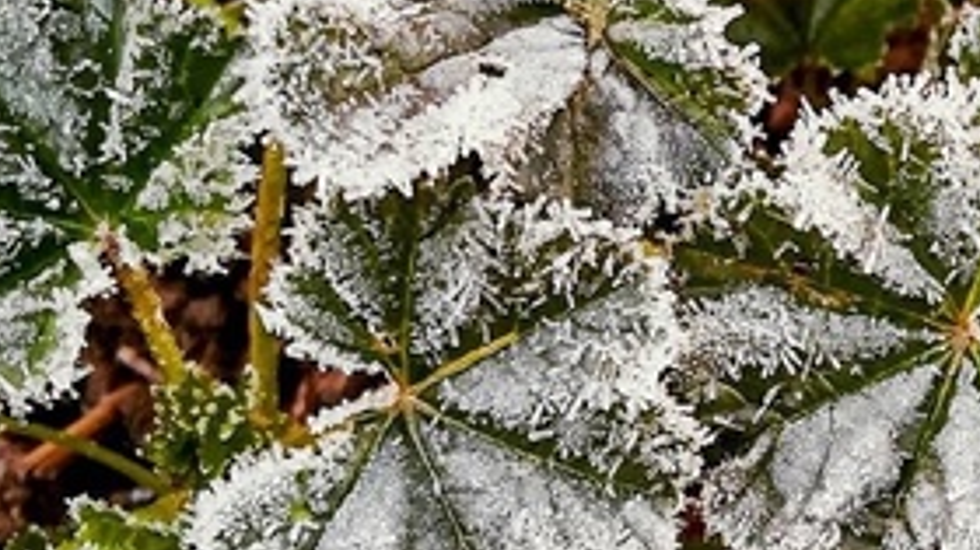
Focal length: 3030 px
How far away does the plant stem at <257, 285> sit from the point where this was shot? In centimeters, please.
31.2 cm
